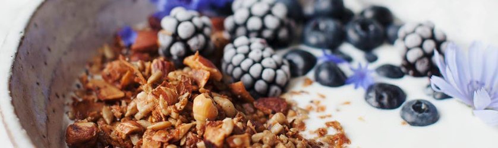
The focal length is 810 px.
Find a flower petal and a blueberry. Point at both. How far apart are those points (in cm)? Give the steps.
Flower petal: at (448, 89), depth ≈ 25.3 cm
Blueberry: at (385, 96), depth ≈ 26.0 cm
Difference across the image ≈ 1.9 cm
Depth difference = 26.0 - 25.3 = 0.7 cm
Straight-line distance = √(difference across the image² + depth difference²) = √(1.9² + 0.7²) = 2.0 cm
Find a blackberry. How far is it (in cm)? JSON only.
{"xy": [255, 67], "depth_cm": 25.9}
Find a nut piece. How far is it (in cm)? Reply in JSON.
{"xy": [202, 65], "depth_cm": 25.6}
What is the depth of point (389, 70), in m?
0.275
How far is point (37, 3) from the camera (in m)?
0.258
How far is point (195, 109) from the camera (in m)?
0.234
